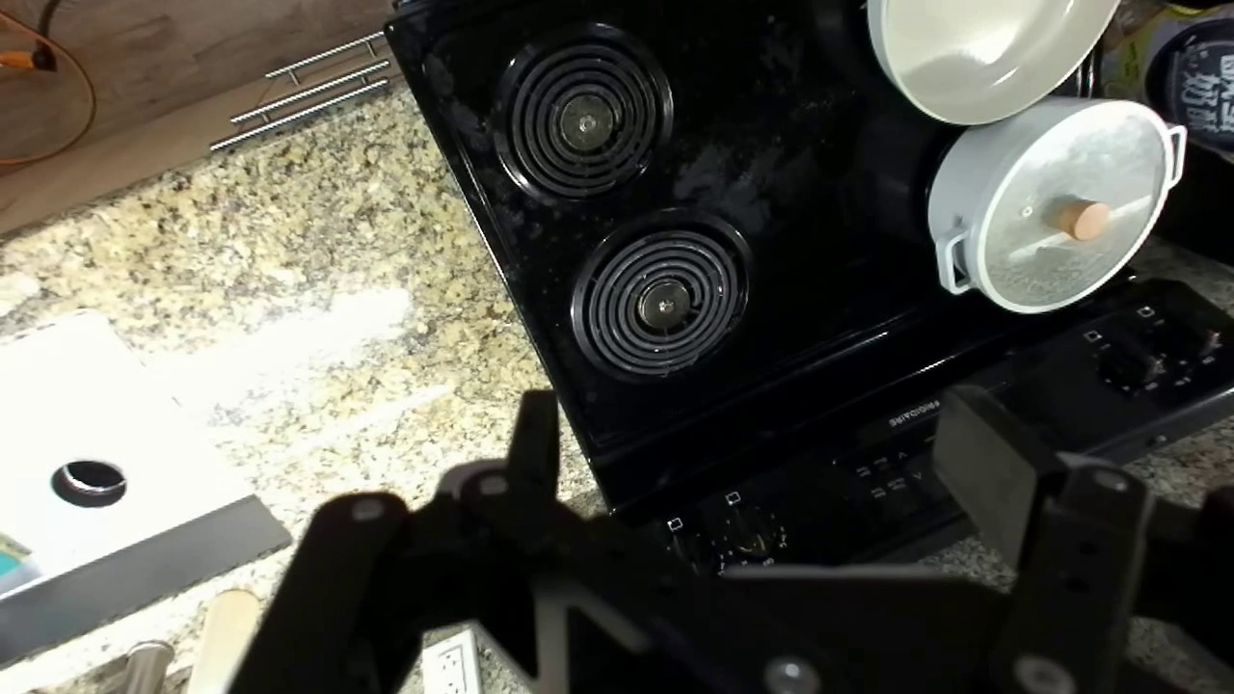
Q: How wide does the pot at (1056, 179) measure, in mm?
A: approx. 259 mm
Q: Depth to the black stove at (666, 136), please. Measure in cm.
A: approx. 74.6 cm
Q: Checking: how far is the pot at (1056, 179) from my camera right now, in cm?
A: approx. 78.7 cm
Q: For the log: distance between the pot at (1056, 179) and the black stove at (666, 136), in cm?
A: approx. 43.8 cm
